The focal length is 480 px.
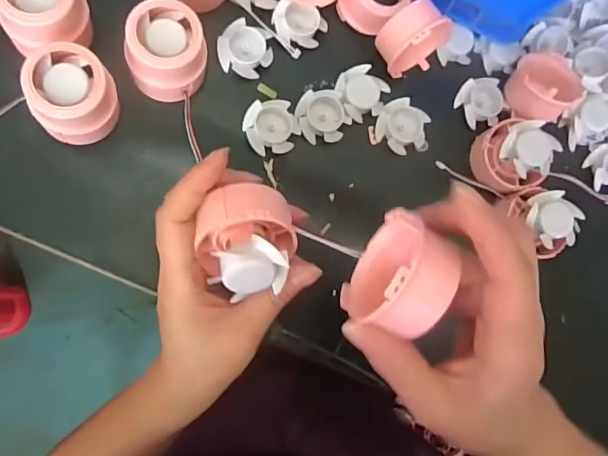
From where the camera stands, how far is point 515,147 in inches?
14.20

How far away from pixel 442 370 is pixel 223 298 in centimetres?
11.3

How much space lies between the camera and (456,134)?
0.393 meters

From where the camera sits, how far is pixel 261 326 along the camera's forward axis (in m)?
0.258

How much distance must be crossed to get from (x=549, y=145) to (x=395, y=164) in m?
0.108

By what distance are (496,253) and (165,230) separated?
0.151 metres

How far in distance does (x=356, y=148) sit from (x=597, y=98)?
19.8 cm

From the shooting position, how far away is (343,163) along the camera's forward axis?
371mm

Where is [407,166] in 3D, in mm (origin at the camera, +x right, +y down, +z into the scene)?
(80, -48, 383)

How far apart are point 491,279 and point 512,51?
0.275 meters

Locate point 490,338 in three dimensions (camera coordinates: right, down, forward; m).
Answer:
(0.078, 0.046, 0.208)

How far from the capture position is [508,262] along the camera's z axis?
0.193 meters

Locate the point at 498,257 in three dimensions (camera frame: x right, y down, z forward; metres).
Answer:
(0.075, 0.012, 0.193)

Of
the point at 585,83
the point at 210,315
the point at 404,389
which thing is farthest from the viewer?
the point at 585,83

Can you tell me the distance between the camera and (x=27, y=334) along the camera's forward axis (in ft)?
3.109

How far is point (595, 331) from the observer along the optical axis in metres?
0.439

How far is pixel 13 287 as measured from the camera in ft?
2.984

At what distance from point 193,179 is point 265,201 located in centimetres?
3.9

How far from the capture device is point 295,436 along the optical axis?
0.420 meters

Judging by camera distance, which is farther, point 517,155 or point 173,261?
point 517,155

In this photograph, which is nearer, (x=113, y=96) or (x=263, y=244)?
(x=263, y=244)

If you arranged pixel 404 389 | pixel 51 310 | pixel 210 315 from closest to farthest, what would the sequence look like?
pixel 404 389 < pixel 210 315 < pixel 51 310

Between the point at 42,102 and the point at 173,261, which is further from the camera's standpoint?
the point at 42,102
